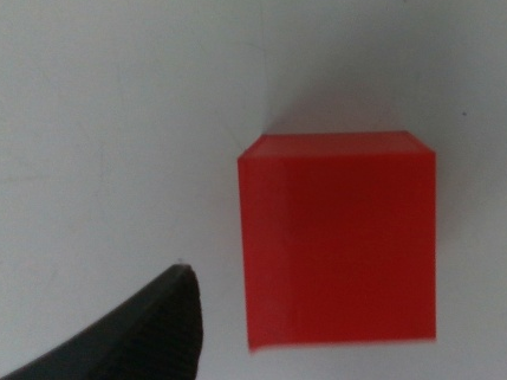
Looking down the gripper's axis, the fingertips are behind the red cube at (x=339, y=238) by 1.6 centimetres.
